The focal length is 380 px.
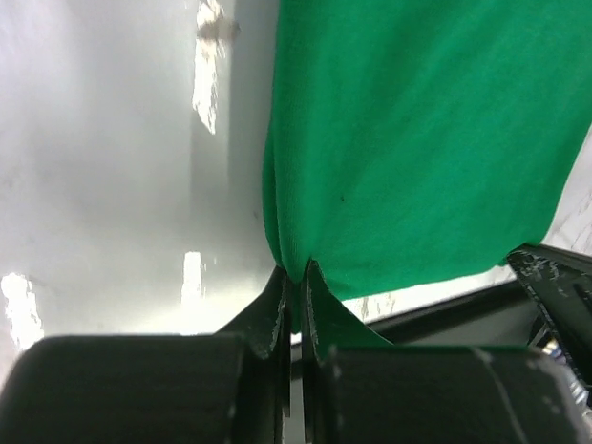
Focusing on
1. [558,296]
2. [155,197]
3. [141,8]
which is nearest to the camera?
[141,8]

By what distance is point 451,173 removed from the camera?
169 millimetres

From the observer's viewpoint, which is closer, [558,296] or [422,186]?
[422,186]

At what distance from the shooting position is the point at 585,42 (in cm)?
16.8

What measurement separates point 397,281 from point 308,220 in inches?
2.99

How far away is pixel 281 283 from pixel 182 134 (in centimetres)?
5.3

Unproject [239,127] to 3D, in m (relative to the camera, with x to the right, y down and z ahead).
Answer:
(-0.017, -0.029, 0.115)

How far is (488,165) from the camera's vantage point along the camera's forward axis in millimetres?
180

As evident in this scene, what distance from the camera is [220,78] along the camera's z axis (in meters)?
0.105

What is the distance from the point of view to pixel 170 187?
115 millimetres

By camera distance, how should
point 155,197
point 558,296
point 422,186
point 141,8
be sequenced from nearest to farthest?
point 141,8
point 155,197
point 422,186
point 558,296

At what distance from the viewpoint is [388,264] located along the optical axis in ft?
0.589

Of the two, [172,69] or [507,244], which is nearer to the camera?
[172,69]

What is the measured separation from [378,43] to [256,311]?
0.301ft

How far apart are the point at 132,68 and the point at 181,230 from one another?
0.052 meters

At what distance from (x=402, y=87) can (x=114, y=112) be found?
0.308 feet

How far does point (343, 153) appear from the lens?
137mm

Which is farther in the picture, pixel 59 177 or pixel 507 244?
pixel 507 244

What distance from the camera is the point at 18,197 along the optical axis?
9.7cm

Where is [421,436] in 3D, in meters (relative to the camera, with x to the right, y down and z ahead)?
(0.010, 0.017, 0.029)

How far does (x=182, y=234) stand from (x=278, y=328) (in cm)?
5.9

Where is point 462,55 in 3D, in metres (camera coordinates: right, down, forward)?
(0.063, -0.062, 0.139)

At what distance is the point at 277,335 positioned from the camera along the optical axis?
0.078 meters
